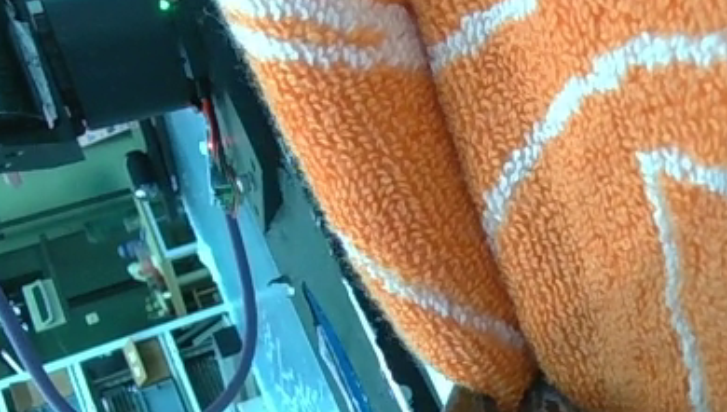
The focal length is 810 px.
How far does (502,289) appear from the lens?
0.126 m

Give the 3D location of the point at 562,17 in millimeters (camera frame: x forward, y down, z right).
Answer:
(103, -24, 25)

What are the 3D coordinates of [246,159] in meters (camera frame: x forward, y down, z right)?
(0.392, -0.020, -0.051)

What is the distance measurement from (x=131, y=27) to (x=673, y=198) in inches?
13.54

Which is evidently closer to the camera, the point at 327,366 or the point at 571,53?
the point at 571,53

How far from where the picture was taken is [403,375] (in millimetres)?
282

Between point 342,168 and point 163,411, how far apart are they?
3.357 m

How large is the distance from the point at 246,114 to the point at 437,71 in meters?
0.254

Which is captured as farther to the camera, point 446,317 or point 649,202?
point 446,317

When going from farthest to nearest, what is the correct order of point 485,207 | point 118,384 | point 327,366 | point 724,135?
point 118,384 → point 327,366 → point 485,207 → point 724,135

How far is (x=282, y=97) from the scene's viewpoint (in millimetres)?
123

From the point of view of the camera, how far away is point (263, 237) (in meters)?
0.447

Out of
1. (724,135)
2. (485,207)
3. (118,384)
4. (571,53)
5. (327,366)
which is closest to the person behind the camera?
(724,135)

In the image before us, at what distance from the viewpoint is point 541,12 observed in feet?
0.347

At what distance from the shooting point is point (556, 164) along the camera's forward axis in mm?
112

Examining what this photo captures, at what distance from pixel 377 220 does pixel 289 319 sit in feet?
1.177

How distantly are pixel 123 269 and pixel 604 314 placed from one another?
392.5 cm

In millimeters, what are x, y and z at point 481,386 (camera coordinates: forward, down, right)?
(123, 28, 18)

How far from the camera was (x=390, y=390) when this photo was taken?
0.998 feet

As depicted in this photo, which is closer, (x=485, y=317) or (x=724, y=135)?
(x=724, y=135)

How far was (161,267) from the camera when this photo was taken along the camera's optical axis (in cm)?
366.7

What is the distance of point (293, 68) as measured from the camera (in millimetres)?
120

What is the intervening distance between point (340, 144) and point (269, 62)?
1.5 cm
